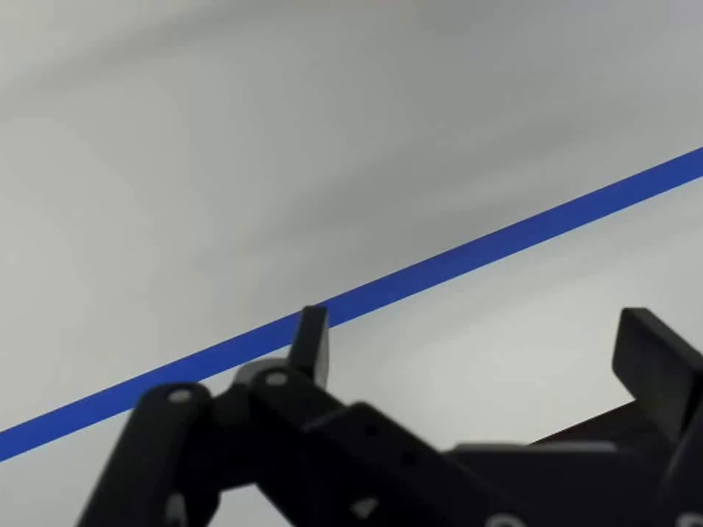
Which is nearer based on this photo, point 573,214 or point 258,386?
point 258,386

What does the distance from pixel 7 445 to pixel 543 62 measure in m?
0.394

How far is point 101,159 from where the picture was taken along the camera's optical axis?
0.254 m

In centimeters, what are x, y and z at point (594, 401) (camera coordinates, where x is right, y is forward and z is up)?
(22.5, 49.1, -12.8)

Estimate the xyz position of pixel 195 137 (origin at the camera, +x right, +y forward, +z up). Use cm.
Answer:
(-7.4, 25.7, 5.9)

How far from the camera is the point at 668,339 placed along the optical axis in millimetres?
132

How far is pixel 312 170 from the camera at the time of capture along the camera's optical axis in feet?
0.925

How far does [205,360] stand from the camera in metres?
0.346

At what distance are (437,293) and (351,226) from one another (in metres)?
0.086

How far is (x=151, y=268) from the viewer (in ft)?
0.971

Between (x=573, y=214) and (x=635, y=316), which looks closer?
(x=635, y=316)

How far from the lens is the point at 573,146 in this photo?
310 millimetres

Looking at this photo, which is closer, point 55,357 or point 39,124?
point 39,124

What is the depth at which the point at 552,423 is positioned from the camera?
49.6 centimetres

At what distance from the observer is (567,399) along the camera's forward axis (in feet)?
1.567

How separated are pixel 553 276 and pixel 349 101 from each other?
20.2 centimetres

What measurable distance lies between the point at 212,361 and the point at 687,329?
1.287 ft

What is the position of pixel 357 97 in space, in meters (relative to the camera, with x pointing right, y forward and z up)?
(0.003, 0.263, 0.081)

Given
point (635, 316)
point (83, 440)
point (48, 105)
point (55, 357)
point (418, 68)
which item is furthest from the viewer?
point (83, 440)

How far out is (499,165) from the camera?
0.307 meters

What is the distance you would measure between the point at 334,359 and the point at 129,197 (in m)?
0.174

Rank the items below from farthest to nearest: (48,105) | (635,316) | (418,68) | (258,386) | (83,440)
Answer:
1. (83,440)
2. (418,68)
3. (48,105)
4. (635,316)
5. (258,386)

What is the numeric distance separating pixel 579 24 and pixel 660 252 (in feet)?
0.651
